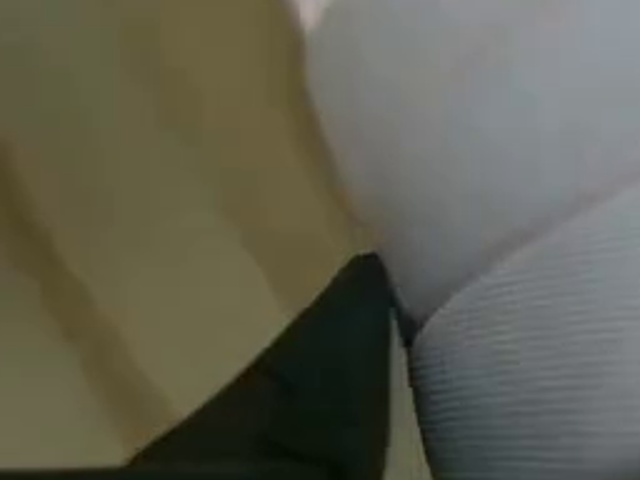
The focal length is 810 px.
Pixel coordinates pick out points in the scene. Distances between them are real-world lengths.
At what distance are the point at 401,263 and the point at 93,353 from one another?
0.114 meters

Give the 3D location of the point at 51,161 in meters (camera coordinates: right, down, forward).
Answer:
(-0.061, -0.018, 0.193)

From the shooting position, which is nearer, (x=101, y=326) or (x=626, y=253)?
(x=626, y=253)

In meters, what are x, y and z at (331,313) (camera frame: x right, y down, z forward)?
(0.001, 0.008, 0.087)

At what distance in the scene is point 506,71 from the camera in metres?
0.079

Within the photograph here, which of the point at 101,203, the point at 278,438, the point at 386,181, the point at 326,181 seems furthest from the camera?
the point at 101,203

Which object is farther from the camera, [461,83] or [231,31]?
[231,31]

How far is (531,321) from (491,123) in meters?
0.020

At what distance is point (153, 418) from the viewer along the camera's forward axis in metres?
0.180

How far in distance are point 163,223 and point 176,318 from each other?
2.0 cm

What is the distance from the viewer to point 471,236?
0.272ft

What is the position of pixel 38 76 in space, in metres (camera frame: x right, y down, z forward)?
(-0.065, -0.039, 0.195)

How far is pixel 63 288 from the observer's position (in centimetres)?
19.3

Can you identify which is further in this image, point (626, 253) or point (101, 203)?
point (101, 203)

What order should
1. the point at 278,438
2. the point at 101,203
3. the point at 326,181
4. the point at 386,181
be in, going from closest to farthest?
the point at 278,438 < the point at 386,181 < the point at 326,181 < the point at 101,203

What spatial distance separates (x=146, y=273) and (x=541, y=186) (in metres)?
0.119

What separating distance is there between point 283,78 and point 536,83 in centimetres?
8.9

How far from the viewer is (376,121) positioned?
0.094 meters

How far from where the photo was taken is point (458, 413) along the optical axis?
0.262ft

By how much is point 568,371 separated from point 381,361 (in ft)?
0.059

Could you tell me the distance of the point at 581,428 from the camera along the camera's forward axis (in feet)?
0.231

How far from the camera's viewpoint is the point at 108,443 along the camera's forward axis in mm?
187

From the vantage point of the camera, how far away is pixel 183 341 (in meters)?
0.175
